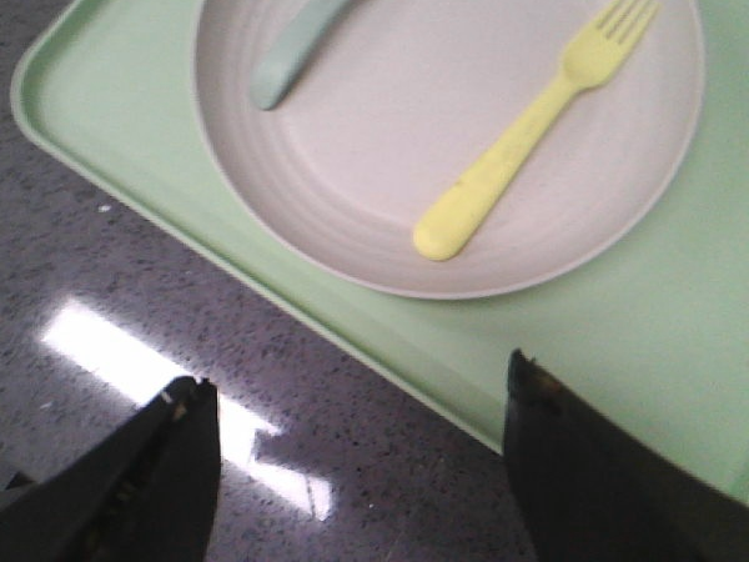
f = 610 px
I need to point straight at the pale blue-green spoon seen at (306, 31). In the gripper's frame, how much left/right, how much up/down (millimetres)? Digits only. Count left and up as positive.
[23, 64]
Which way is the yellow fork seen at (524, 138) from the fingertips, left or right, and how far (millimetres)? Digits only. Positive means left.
-79
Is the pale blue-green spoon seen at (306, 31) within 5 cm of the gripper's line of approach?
No
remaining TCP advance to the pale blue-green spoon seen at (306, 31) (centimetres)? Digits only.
20.9
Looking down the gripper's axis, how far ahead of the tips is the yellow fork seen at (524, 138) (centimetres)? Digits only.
18.8
